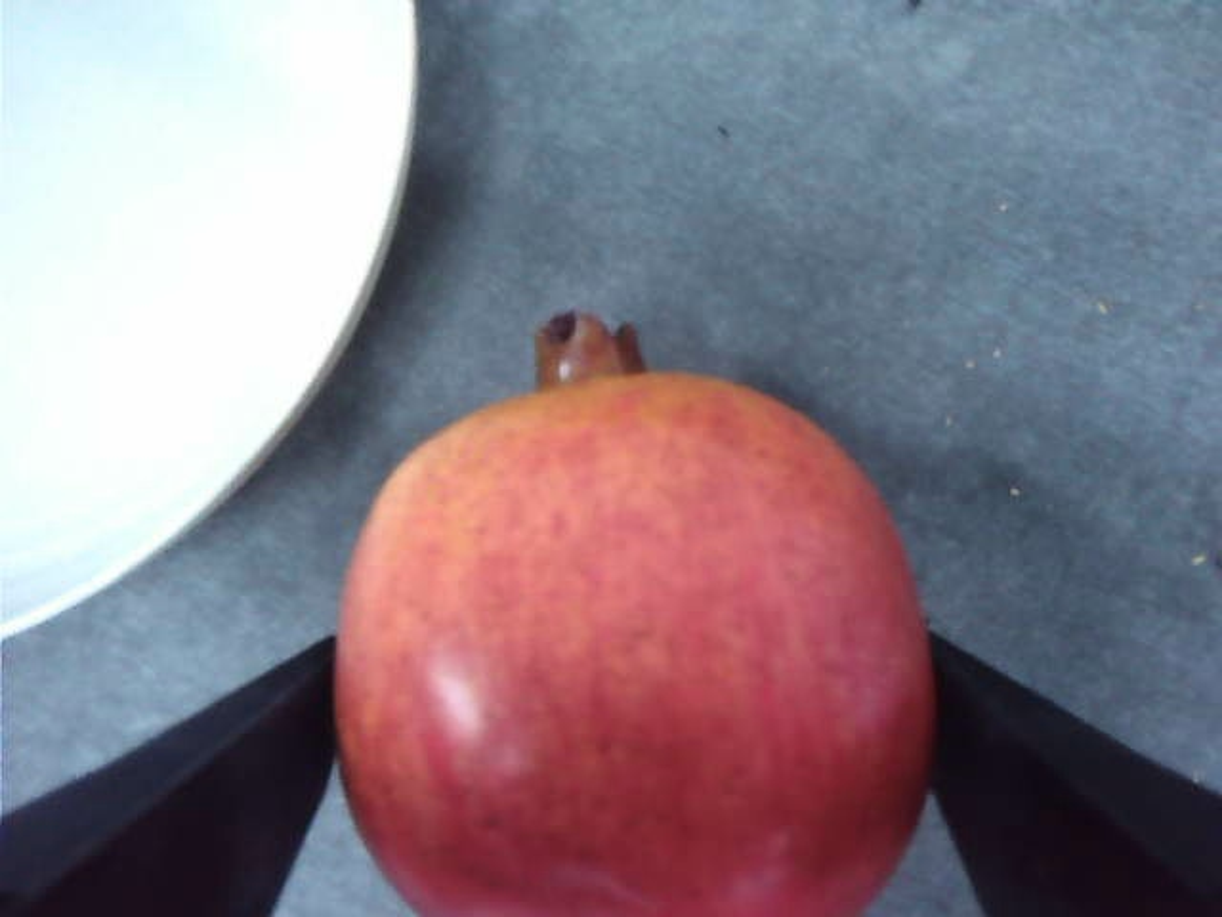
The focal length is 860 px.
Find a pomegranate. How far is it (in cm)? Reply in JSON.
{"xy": [634, 677], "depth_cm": 7.9}
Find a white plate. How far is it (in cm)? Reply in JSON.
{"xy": [205, 153], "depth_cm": 16.8}
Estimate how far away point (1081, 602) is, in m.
0.14
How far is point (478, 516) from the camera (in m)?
0.09
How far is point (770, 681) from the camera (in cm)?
8.1
